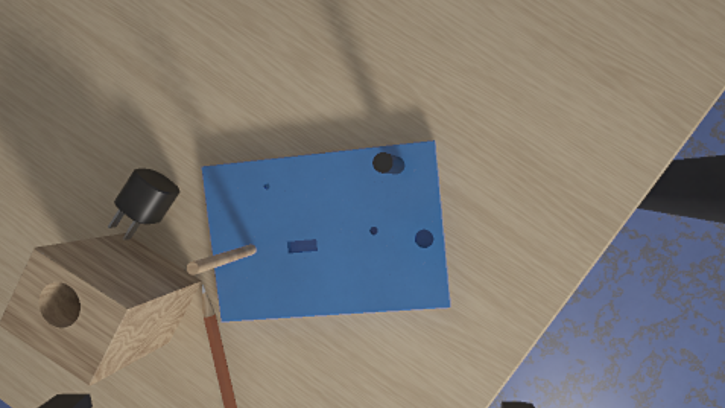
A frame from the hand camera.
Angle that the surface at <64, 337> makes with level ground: 0 deg
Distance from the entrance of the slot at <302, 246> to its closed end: 0.5 centimeters
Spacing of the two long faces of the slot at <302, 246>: 0.8 centimeters
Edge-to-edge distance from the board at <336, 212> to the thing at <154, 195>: 2.0 centimeters
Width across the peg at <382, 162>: 1.1 centimeters
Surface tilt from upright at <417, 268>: 90 deg
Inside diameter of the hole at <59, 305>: 2.6 centimeters
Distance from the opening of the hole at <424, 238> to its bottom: 0.7 centimeters
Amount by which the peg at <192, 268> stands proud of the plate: 6.7 centimeters
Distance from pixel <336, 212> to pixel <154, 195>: 11.6 centimeters
